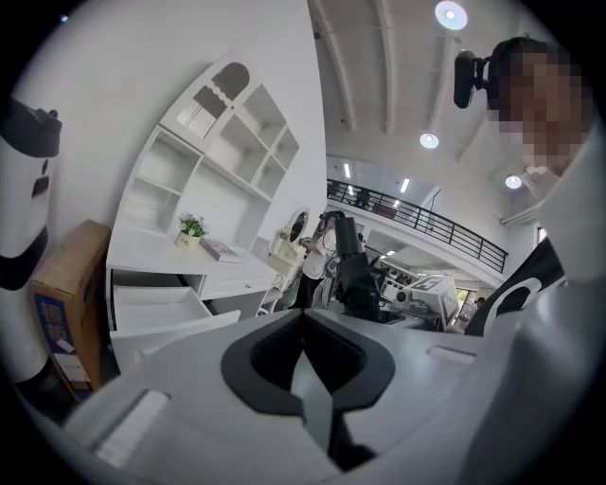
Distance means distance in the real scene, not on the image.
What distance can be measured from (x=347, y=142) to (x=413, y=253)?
5.03 metres

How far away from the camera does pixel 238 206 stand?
128.7cm

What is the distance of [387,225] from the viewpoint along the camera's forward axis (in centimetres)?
442.0

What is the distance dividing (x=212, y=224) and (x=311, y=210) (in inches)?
74.48

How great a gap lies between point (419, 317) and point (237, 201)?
1.45 meters

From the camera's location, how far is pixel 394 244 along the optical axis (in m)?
5.08

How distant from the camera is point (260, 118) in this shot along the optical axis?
1.04 m

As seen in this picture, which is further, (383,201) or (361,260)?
(383,201)

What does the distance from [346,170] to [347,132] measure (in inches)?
62.13

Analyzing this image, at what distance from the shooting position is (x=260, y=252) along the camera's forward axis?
1.80 m

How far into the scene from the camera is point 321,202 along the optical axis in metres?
2.93

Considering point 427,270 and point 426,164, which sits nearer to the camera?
point 426,164

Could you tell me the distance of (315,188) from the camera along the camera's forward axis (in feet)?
8.12

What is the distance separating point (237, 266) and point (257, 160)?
2.787 ft

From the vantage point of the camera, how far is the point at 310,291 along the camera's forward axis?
1.93 metres

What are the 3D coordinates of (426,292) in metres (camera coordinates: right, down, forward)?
(0.192, 0.081, 0.176)

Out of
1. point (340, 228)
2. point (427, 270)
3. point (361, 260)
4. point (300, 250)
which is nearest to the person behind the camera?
point (361, 260)

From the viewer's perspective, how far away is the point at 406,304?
0.20 metres

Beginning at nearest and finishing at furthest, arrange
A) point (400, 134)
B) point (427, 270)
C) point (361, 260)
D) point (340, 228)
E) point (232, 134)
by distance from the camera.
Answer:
1. point (361, 260)
2. point (340, 228)
3. point (232, 134)
4. point (400, 134)
5. point (427, 270)

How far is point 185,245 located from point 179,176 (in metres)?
0.48

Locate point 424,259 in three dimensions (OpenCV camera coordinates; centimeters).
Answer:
(470.0, 72.0, 458.1)

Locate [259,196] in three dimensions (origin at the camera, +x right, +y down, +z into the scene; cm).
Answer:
(-40.7, -40.8, 125.4)

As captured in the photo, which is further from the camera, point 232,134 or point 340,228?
point 232,134
